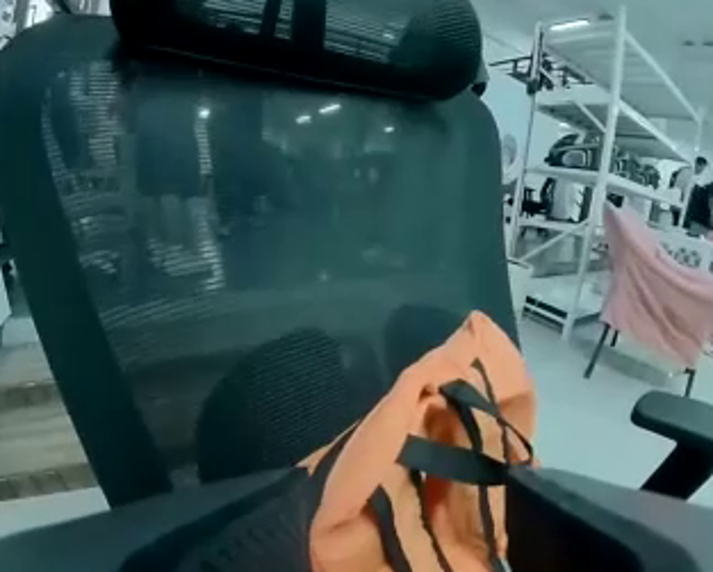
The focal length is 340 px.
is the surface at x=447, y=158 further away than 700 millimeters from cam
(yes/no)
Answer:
no
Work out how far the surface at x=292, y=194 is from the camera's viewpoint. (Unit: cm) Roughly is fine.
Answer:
Estimated at 29 centimeters.
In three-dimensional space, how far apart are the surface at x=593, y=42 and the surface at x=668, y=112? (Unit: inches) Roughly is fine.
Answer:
My estimate is 63 inches.
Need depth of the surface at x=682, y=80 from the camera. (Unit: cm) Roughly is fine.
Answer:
282 centimeters.
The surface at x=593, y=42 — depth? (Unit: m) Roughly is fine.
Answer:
The camera is 1.50 meters from the surface at x=593, y=42.
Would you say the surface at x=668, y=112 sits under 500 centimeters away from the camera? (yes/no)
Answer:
yes
